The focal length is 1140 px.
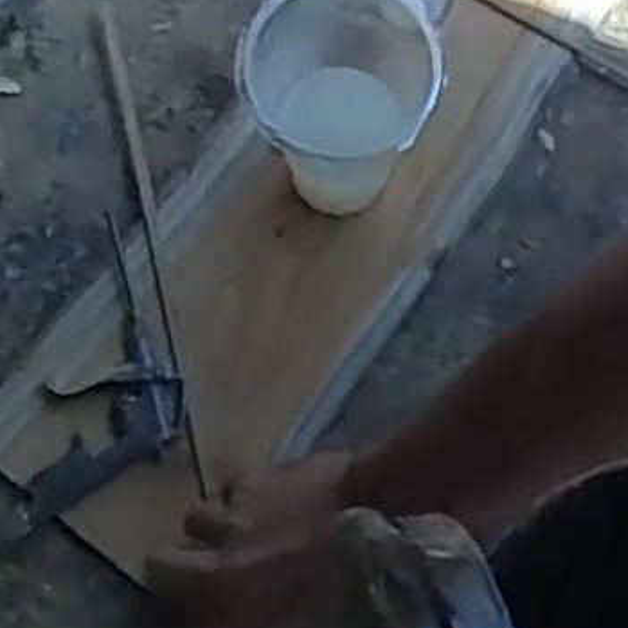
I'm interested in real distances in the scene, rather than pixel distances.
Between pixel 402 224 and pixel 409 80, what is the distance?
0.10m

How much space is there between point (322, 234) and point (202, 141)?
9.9cm

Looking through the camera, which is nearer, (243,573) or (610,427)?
(610,427)

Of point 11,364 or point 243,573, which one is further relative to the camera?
point 11,364

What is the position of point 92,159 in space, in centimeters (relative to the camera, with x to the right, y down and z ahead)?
(-13.9, -9.7, 70.9)

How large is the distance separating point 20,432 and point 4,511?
0.04 m

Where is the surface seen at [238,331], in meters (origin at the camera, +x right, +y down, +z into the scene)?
(-0.045, 0.010, 0.678)

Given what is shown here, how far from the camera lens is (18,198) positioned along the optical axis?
2.313ft

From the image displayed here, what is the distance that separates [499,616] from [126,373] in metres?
0.51

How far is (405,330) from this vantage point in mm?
684

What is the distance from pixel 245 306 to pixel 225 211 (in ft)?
0.21

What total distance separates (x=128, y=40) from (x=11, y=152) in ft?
0.34

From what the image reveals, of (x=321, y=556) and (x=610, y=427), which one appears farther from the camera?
(x=321, y=556)

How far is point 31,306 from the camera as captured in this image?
694mm

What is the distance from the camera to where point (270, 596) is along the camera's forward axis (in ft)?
1.87

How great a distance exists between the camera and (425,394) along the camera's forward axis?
0.68m

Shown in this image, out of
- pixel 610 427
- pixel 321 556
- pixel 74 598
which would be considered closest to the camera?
pixel 610 427

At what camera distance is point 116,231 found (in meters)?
0.70

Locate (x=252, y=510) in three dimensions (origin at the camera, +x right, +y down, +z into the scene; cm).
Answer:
(-3.0, 9.6, 57.1)

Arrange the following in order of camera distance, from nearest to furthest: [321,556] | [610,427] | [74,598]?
[610,427], [321,556], [74,598]

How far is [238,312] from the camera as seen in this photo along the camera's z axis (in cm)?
68.1

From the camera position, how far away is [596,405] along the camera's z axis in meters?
0.44

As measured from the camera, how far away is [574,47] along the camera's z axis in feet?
2.32
